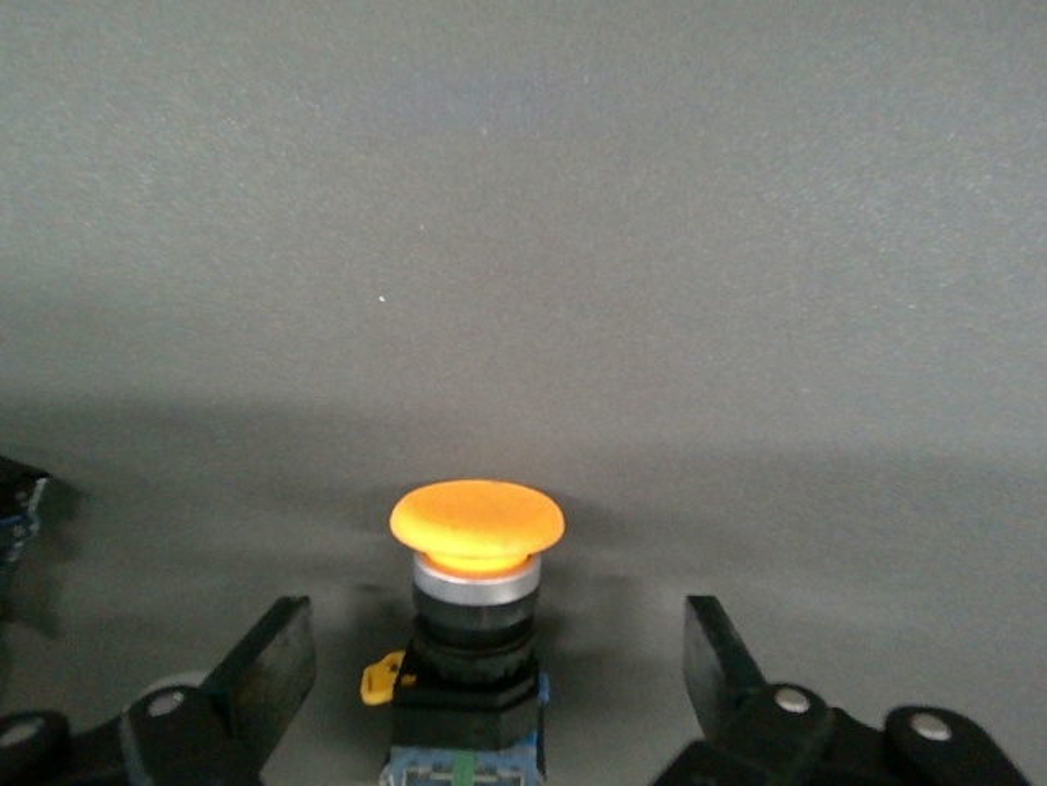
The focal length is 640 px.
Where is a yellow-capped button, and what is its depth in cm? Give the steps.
Position in the image: (478, 528)
Edge pixels: (391, 528), (563, 528)
Size in pixels = 563 - 391 = 172 px
Physical size ≈ 3.8 cm
Depth = focal length · physical size / size in pixels = 640 · 3.8 / 172 = 14.1 cm
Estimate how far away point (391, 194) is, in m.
0.156
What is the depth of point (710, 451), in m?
0.163
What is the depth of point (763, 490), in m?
0.164
